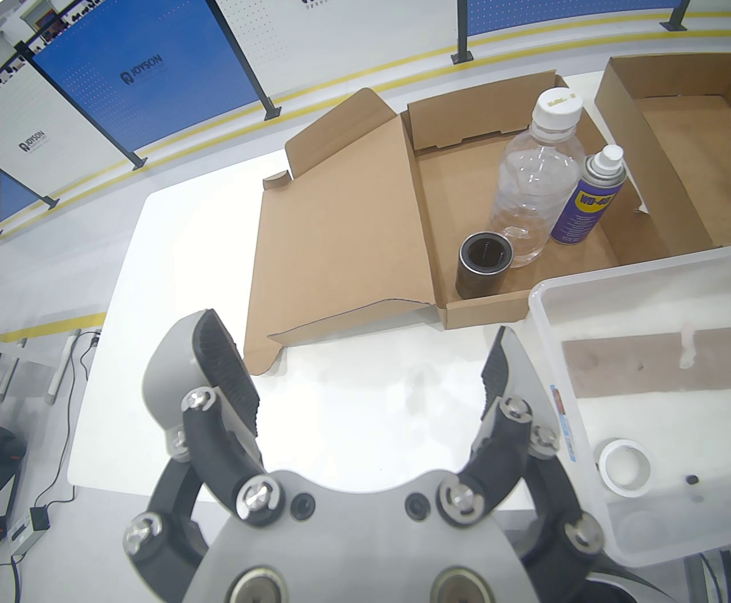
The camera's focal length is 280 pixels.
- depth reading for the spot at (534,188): 215mm
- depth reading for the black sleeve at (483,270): 260mm
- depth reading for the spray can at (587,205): 258mm
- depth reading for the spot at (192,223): 530mm
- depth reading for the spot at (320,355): 353mm
